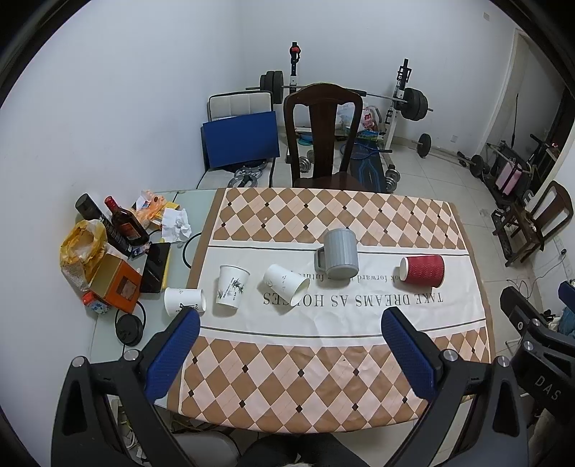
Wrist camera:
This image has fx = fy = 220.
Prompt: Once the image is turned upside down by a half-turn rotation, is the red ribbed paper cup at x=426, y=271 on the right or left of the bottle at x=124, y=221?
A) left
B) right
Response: A) left

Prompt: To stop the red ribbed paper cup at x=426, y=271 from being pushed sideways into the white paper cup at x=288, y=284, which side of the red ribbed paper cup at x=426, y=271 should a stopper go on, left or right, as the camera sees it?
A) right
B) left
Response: B) left

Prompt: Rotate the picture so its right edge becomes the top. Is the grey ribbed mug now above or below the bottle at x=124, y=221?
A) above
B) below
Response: A) above

